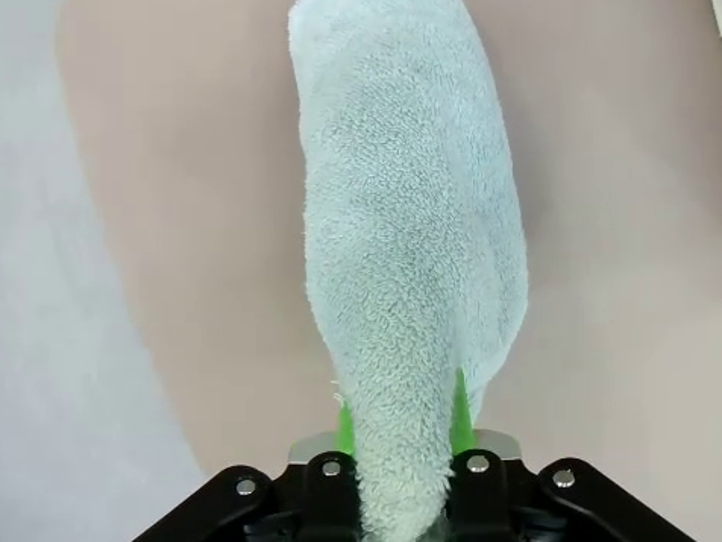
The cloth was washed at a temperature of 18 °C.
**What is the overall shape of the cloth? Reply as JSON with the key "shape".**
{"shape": "elongated, narrowing toward the gripper"}

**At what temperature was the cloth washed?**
18 °C

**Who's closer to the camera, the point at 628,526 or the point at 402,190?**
point at 628,526

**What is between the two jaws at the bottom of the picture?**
The end of a fuzzy cloth

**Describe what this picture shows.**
A black gripper with green tips holds a pale blue-green fluffy cloth above a beige and whitish surface.

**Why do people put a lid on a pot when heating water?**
The lid traps heat so the water boils sooner.

